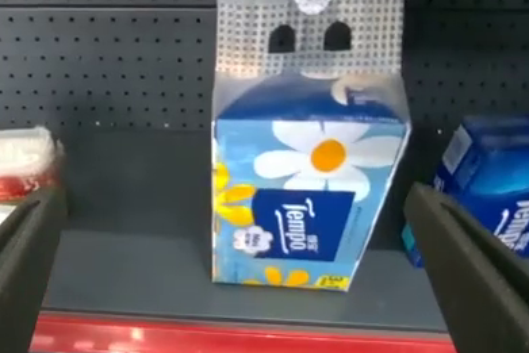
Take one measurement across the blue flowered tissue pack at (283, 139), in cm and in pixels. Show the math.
Real size ~ 13.4 cm
Edges: (213, 139), (407, 139)
Apparent size = 407 - 213 = 194 px
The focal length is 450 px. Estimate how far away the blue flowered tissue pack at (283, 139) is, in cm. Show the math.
Distance from the camera = focal length * real size / apparent size = 450 * 13.4 / 194 = 31.1 cm
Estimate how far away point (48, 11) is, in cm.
51.6
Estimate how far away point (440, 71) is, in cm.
52.8
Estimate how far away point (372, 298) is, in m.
0.439
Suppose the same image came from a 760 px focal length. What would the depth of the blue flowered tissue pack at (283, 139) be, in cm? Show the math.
Distance from the camera = focal length * real size / apparent size = 760 * 13.4 / 194 = 52.5 cm
